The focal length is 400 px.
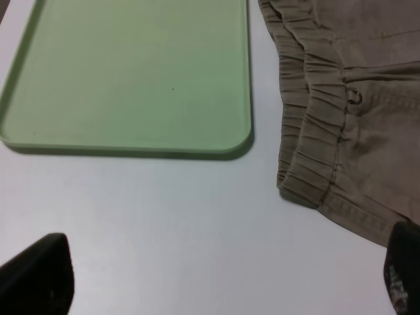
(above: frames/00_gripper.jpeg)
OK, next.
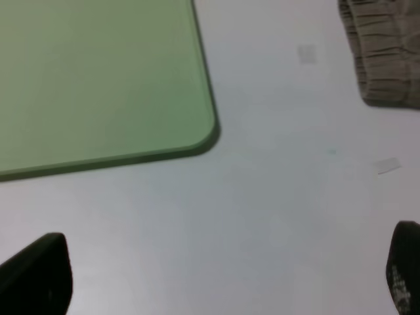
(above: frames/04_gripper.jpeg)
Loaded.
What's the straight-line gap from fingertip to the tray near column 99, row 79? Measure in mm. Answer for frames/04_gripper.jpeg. 363 mm
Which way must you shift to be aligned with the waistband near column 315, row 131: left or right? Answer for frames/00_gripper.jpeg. right
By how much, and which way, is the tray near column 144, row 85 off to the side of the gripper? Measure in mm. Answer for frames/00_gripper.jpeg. left: 77 mm
